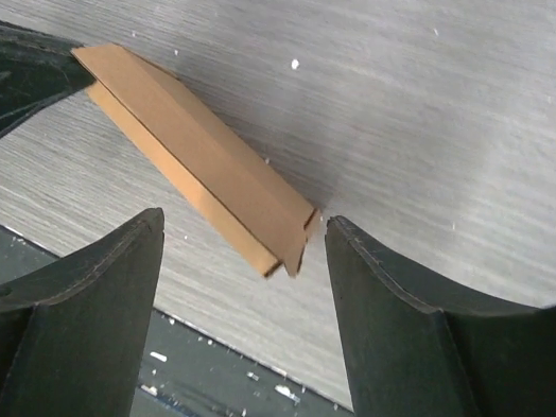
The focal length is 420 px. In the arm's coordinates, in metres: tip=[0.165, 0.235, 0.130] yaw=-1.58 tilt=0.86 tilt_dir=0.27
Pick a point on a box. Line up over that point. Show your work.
Box: at (250, 205)
Spot straight below the gripper: (264, 212)
Gap right in the picture ~ -0.005 m
Gap up in the picture ~ 0.003 m
Picture right, in the arm's axes = (cos(yaw), sin(yaw)) = (cos(-1.58), sin(-1.58)) = (-0.009, -1.000)
Picture up, in the arm's axes = (-sin(yaw), cos(yaw)) = (1.000, -0.009)
Move = gap right * picture right + gap up * picture up = -0.005 * (-0.009, -1.000) + 0.003 * (1.000, -0.009) = (0.003, 0.005) m
Target = tip + move = (0.165, 0.235) + (0.003, 0.005) = (0.168, 0.240) m
Distance to move = sqrt(0.003**2 + 0.005**2) = 0.006 m
Already lined up (within 0.02 m)? 0.006 < 0.02, so yes
